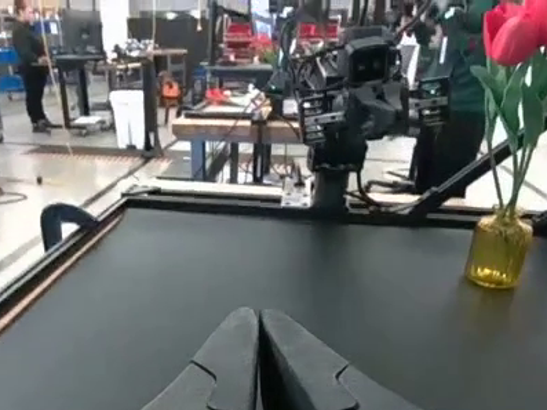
Q: Quick question, how long is the yellow vase, in m? Roughly is fine. Number only.
A: 0.10
